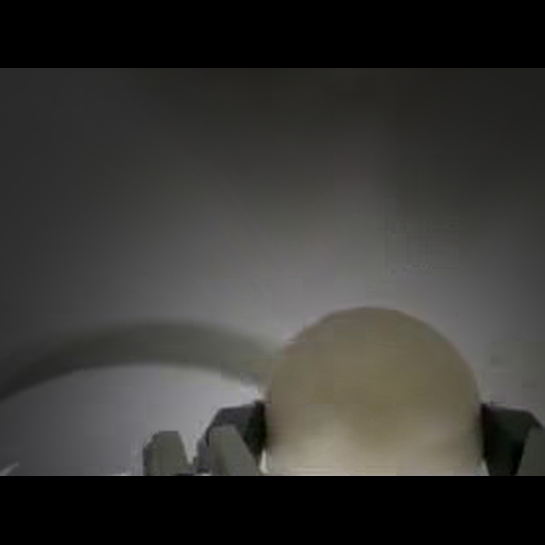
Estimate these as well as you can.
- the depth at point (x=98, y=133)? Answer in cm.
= 41.7
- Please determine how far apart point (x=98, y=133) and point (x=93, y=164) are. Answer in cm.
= 2.0
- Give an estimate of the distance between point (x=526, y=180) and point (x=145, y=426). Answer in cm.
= 29.5
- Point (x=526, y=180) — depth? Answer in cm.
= 43.2
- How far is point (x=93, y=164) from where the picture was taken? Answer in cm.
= 41.4
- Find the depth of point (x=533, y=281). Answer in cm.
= 42.4
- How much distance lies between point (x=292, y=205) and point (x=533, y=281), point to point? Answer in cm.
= 17.2
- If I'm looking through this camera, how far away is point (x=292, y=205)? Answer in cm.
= 41.9
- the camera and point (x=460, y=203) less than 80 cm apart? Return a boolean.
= true
